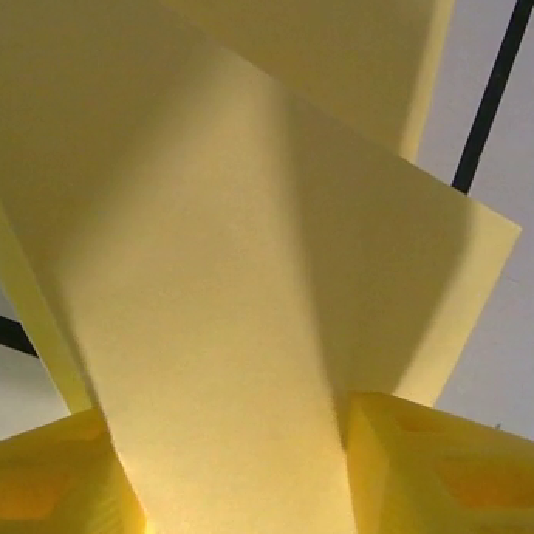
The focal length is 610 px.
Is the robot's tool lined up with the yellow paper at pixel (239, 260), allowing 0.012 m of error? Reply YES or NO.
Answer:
NO
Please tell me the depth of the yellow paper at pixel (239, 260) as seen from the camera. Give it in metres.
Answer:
0.09 m
